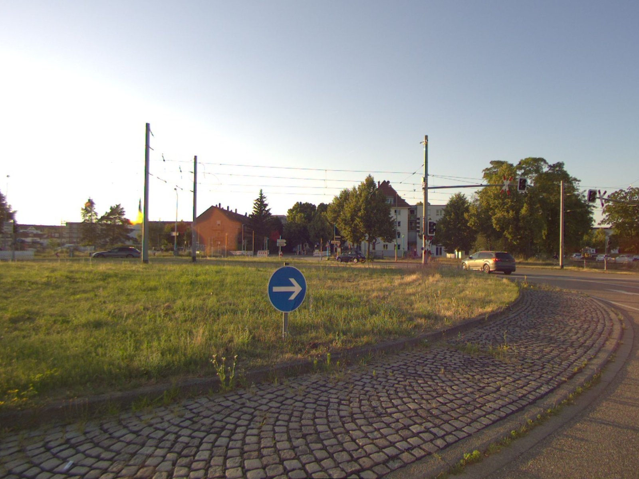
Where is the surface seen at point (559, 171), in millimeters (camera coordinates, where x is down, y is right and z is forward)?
(-7971, 29288, 47035)

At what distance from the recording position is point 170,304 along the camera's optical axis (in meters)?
7.22

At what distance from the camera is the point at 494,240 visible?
6033 centimetres

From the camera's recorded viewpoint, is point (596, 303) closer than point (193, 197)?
Yes

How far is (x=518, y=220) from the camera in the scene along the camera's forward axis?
4265cm

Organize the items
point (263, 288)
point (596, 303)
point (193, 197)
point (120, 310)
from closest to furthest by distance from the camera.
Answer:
1. point (263, 288)
2. point (120, 310)
3. point (596, 303)
4. point (193, 197)

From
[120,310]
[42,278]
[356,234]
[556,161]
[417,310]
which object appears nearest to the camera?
[120,310]

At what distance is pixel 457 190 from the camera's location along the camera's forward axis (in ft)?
199

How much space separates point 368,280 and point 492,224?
128 feet

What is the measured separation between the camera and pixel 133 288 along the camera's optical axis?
9369mm

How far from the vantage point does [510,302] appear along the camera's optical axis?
362 inches

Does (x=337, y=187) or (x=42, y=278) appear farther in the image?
(x=337, y=187)

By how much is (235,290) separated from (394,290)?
444 centimetres

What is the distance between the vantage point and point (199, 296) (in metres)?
8.16

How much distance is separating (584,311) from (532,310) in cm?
119

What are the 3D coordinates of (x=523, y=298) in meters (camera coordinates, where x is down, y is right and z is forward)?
(1.54, 5.53, 10.45)

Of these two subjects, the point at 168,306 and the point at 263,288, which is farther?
the point at 168,306

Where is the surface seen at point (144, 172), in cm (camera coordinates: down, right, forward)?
(-402, -1084, 2484)

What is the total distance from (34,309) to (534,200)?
47.7 m

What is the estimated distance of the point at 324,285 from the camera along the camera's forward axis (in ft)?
37.0

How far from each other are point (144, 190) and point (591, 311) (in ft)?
78.1

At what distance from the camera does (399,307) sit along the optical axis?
25.0 feet

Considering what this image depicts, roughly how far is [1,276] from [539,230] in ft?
178
